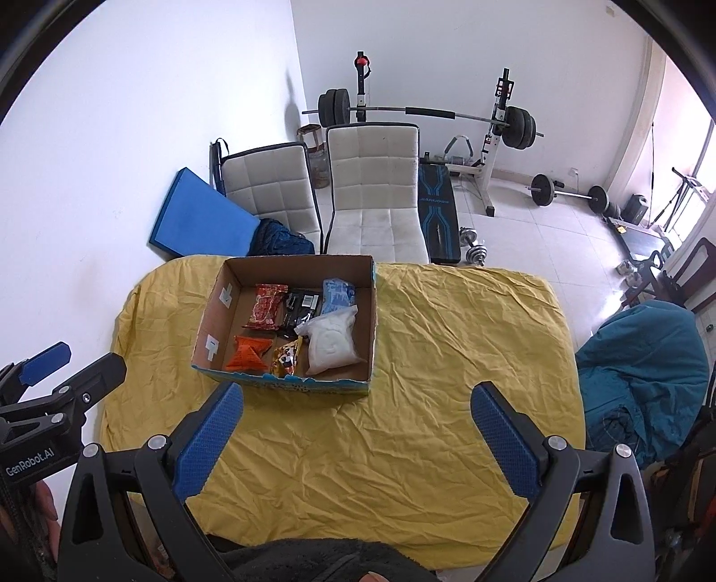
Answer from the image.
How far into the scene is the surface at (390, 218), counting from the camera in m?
The camera is separated from the surface at (390, 218) by 1.189 m.

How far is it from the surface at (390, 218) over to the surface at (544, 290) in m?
Going straight from the surface at (390, 218) to the surface at (544, 290) covers 0.770 m.

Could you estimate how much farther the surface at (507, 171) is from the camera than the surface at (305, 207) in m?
From the viewpoint, the surface at (507, 171) is farther than the surface at (305, 207) by approximately 0.914 m.

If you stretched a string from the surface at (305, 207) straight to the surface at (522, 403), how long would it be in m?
Measured in 3D, the distance from the surface at (305, 207) to the surface at (522, 403) is 1.012 m.

